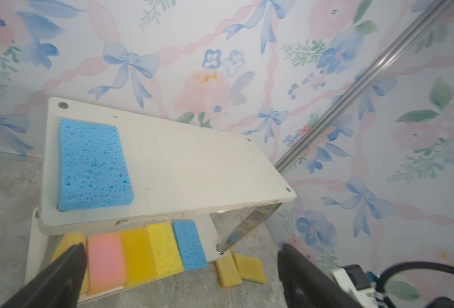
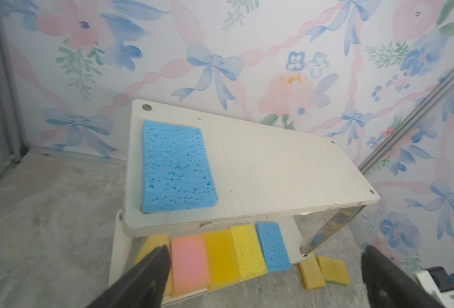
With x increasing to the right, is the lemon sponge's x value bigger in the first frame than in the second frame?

No

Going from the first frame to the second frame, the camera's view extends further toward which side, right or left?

Left

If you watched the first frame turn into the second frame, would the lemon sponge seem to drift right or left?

Right

